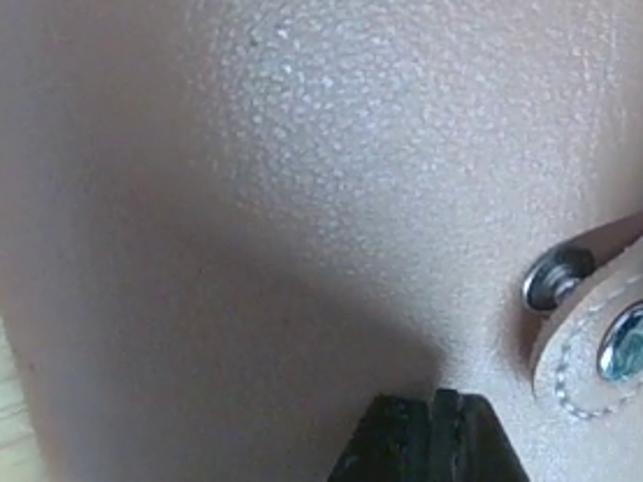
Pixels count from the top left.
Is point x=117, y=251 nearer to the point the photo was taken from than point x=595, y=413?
Yes.
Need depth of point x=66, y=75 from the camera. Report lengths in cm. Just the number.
6.6
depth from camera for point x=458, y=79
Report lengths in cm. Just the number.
7.6
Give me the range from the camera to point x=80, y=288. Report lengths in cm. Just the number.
7.7
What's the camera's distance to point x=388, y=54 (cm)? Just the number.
7.1
